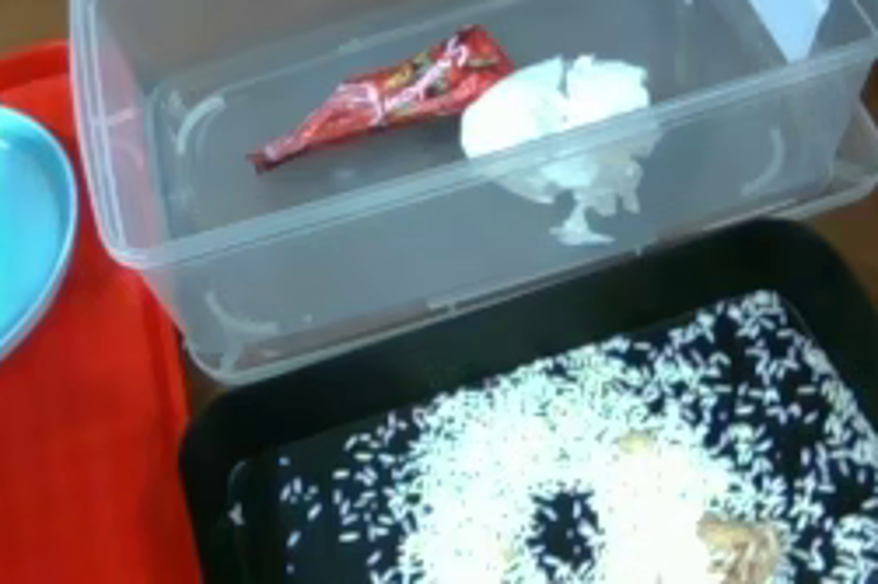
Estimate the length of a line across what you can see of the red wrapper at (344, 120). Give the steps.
True size ≈ 13.1 cm
Endpoints: (254, 159), (501, 53)
Size in pixels = sqrt((501 - 254)^2 + (159 - 53)^2) = 269 px
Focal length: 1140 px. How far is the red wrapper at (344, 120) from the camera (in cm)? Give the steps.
Distance from the camera = focal length * true size / size in pixels = 1140 * 13.1 / 269 = 55.5 cm
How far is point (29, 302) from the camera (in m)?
0.524
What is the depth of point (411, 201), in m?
0.427
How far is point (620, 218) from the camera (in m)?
0.479
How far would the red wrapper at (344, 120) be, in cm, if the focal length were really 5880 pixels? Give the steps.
Distance from the camera = focal length * true size / size in pixels = 5880 * 13.1 / 269 = 286.3 cm
